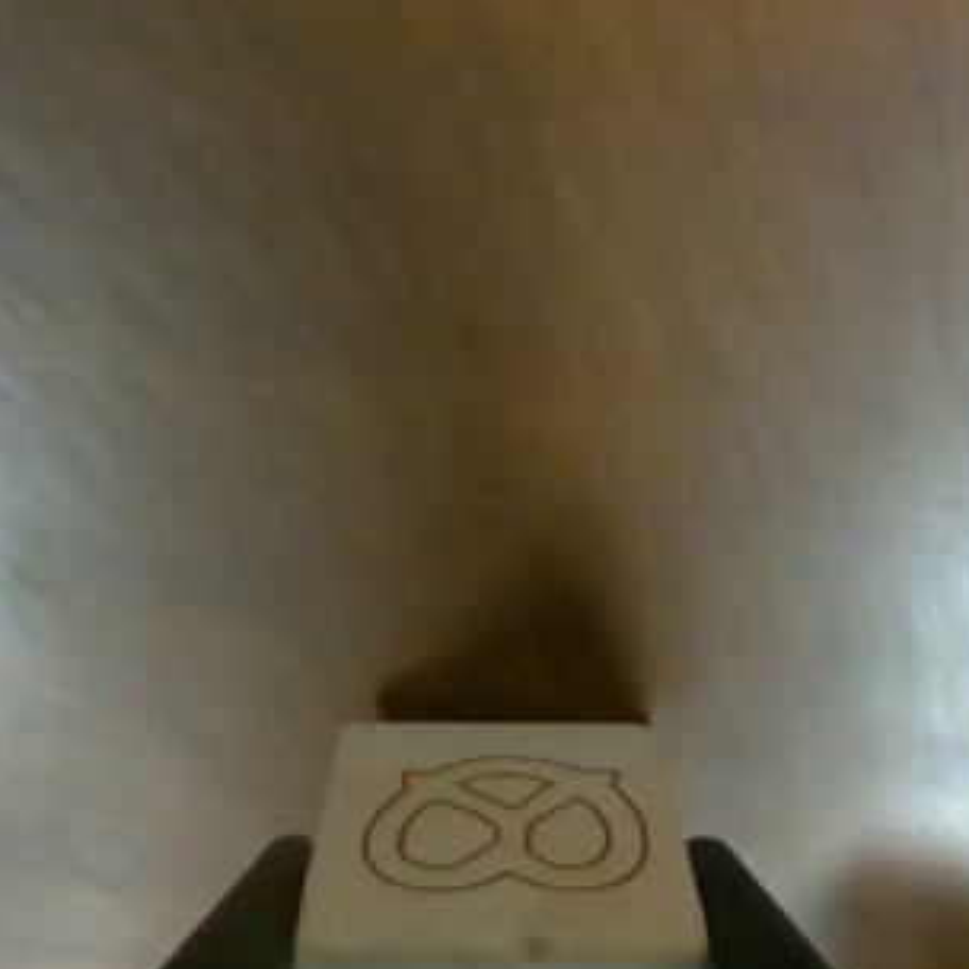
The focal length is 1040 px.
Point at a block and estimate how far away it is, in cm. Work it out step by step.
Pixel: (498, 919)
Edges: (304, 906), (699, 906)
Size in pixels = 699 − 304 = 395 px
Physical size ≈ 2.8 cm
Distance from the camera = focal length × physical size / size in pixels = 1040 × 2.8 / 395 = 7.4 cm
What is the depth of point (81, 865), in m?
0.120
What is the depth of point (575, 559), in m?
0.091
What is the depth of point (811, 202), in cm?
7.3
